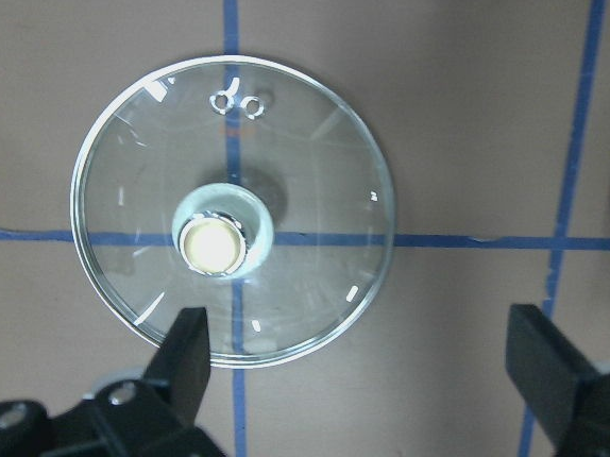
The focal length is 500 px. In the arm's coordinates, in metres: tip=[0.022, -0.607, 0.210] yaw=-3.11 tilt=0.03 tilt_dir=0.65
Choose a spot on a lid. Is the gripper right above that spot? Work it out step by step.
Lid: pixel (233, 190)
Spot straight below the gripper: (350, 190)
Error right in the picture ≈ -0.079 m
Error up in the picture ≈ 0.006 m
Picture right, in the arm's axes = (cos(yaw), sin(yaw)) = (cos(-3.11), sin(-3.11)) = (-1.000, -0.032)
Picture up, in the arm's axes = (-sin(yaw), cos(yaw)) = (0.032, -1.000)
Move = error right × picture right + error up × picture up = -0.079 × (-1.000, -0.032) + 0.006 × (0.032, -1.000) = (0.079, -0.003) m
Goal = tip + move = (0.022, -0.607) + (0.079, -0.003) = (0.101, -0.610) m
Length of the move = √(0.079² + (-0.003)²) = 0.079 m
Lined up (within 0.02 m)? 0.079 ≥ 0.02, so no
